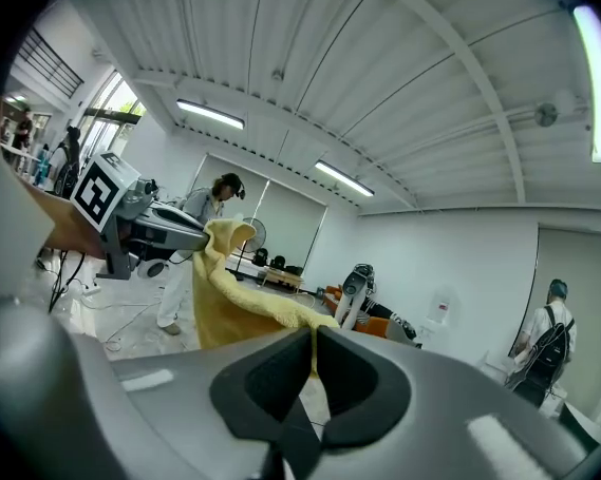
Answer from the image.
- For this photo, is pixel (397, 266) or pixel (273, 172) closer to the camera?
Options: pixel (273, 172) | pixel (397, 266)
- pixel (397, 266)
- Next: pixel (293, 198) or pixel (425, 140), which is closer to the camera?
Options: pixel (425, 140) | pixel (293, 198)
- pixel (425, 140)
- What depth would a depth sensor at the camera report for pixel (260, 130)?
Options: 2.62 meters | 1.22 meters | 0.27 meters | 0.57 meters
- 2.62 meters
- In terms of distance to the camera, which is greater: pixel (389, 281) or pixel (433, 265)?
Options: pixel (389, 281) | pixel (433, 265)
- pixel (389, 281)
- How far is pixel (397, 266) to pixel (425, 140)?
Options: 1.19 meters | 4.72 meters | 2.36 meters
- 2.36 meters
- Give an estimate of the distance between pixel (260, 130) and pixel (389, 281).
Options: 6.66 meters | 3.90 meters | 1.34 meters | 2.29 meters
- 3.90 meters
